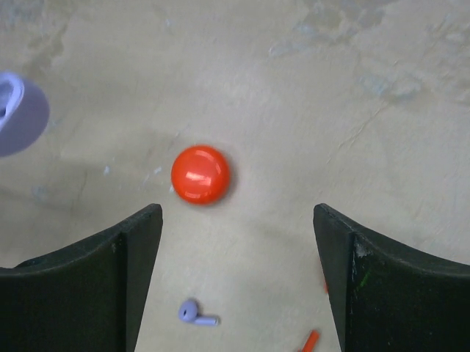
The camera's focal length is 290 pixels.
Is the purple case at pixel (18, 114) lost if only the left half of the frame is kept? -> no
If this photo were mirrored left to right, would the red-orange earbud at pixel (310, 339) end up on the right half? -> no
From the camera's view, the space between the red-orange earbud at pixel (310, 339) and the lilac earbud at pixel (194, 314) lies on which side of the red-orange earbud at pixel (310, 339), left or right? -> left
